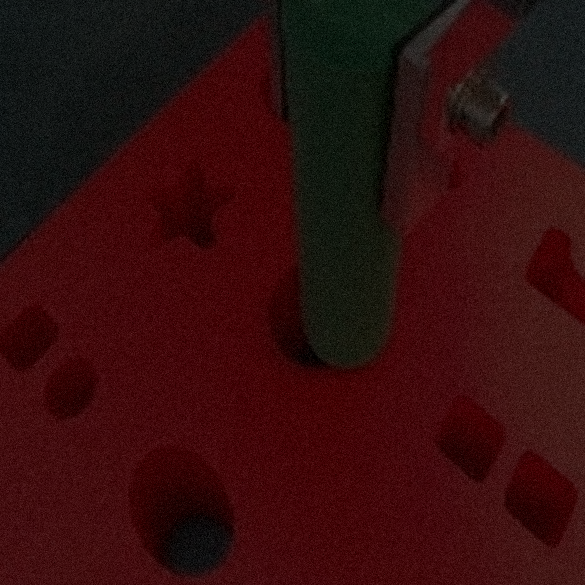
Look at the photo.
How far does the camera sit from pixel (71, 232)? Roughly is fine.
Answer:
23 centimeters.
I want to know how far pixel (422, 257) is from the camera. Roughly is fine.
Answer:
22 centimeters.
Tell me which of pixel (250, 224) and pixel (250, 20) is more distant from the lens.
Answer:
Pixel (250, 20) lies farther out.
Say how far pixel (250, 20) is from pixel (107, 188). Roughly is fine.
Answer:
They're about 15 centimeters apart.
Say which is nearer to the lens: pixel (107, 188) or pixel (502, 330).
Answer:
Pixel (502, 330) is the nearer one.
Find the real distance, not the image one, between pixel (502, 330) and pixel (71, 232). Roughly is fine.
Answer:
Estimated: 17 centimeters.
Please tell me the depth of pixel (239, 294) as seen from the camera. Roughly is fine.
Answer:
Pixel (239, 294) sits about 21 centimeters away.
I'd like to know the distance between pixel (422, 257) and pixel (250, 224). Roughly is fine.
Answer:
approx 7 centimeters
